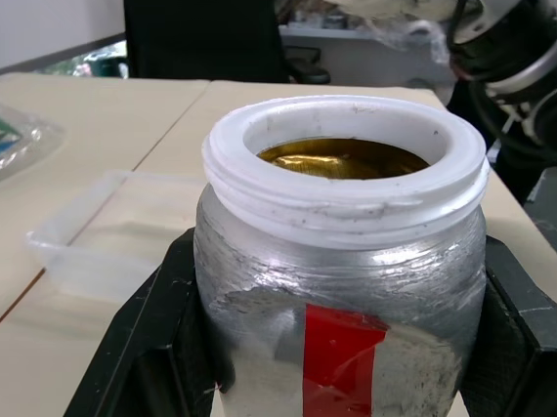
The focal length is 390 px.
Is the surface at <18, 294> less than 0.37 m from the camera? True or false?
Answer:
true
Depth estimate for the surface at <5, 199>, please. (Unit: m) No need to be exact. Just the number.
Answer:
0.35
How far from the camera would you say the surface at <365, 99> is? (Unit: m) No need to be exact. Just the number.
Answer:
0.08
